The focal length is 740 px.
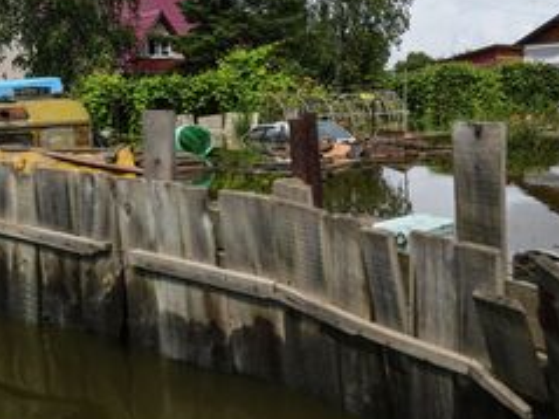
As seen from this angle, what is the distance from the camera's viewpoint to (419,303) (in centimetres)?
393

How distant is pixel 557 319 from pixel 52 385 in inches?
152

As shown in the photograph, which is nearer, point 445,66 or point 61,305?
point 61,305

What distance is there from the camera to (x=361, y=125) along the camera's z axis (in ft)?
77.2

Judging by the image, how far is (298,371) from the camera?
496cm

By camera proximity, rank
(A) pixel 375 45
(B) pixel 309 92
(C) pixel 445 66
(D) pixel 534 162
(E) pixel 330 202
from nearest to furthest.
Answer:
(E) pixel 330 202 < (D) pixel 534 162 < (B) pixel 309 92 < (C) pixel 445 66 < (A) pixel 375 45

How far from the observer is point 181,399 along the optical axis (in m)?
5.30

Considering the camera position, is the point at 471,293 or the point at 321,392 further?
the point at 321,392

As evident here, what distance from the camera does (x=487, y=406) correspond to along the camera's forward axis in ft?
12.0

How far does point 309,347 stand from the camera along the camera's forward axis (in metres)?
4.81

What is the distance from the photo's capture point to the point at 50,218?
658 centimetres

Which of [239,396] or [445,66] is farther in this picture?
[445,66]

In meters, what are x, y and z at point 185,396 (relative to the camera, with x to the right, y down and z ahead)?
(-0.60, 1.26, 5.32)

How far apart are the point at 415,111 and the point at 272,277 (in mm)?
23530

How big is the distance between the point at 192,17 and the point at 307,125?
30.1m

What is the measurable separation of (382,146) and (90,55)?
15.5m

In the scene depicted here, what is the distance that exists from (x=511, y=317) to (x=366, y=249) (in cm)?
106

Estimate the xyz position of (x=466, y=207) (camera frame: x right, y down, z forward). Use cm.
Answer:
(96, -1, 370)

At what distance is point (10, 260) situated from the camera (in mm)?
7120

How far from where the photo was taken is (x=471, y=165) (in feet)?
11.9

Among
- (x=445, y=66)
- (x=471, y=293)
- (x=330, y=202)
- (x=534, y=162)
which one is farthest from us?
(x=445, y=66)

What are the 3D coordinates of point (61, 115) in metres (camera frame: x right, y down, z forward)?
(-3.34, -1.51, 12.46)

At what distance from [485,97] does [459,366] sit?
85.0ft
